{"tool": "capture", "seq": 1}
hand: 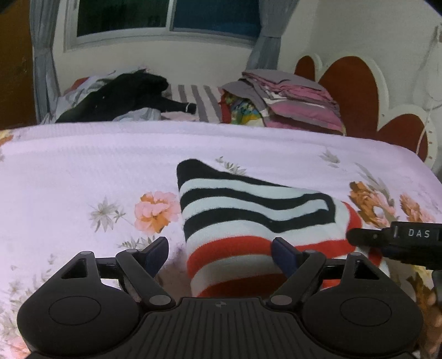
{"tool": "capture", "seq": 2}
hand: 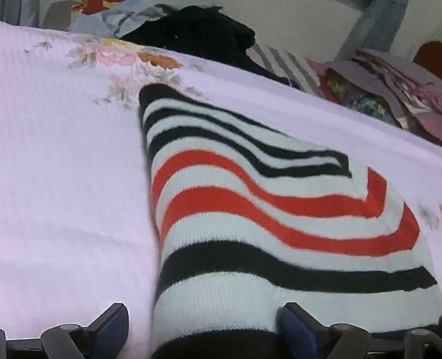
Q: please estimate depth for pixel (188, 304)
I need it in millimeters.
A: 146mm
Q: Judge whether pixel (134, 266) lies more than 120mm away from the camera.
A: yes
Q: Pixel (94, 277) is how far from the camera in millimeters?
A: 173mm
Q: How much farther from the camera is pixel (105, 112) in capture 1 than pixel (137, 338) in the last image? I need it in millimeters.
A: 642mm
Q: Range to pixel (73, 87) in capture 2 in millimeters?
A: 304mm
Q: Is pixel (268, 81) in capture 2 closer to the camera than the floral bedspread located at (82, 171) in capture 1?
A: no
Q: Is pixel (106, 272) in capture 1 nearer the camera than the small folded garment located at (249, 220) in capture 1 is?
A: yes
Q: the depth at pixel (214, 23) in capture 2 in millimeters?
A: 1141mm
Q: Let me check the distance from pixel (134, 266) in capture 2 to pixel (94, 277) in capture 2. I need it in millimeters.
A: 24mm
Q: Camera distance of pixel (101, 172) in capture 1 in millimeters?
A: 259mm
